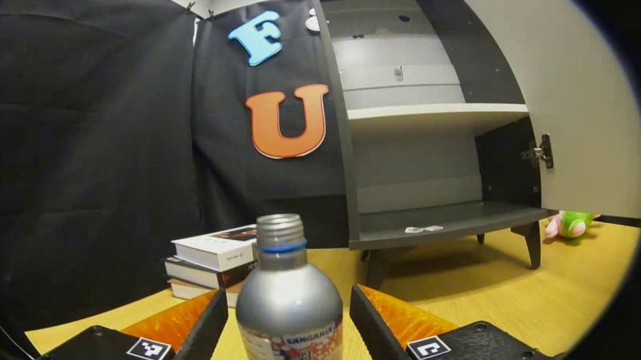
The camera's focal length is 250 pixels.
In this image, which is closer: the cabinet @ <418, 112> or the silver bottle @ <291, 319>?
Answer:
silver bottle
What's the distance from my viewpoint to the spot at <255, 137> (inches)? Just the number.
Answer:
33
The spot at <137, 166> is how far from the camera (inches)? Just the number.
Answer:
26
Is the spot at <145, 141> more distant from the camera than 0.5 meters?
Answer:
Yes.
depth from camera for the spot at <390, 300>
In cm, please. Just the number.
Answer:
12
